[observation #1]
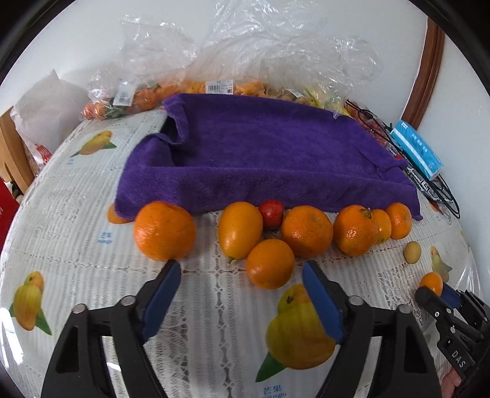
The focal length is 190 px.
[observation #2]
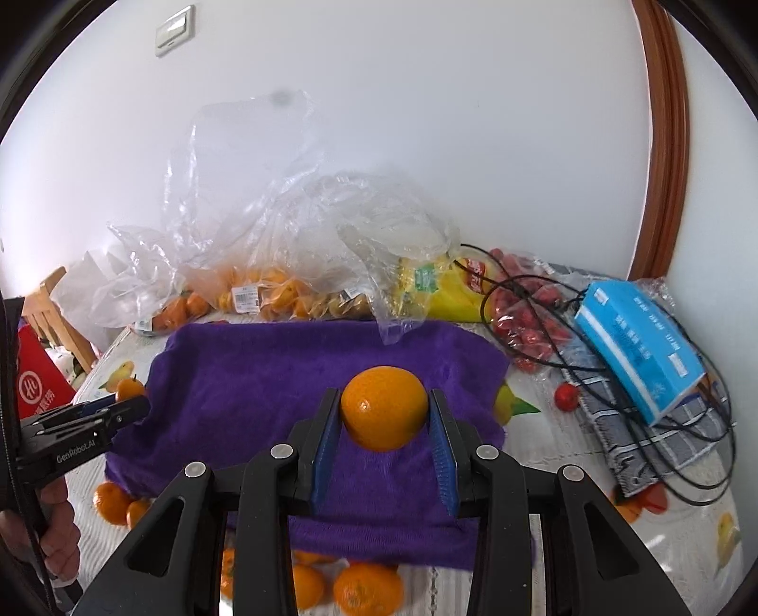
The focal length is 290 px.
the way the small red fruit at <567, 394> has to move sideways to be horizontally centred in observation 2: left.
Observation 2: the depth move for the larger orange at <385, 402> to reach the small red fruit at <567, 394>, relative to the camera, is farther
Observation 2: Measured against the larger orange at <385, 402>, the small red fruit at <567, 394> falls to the right in the image.
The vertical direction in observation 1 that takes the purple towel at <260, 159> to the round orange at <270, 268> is down.
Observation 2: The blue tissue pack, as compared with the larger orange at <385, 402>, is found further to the right in the image.
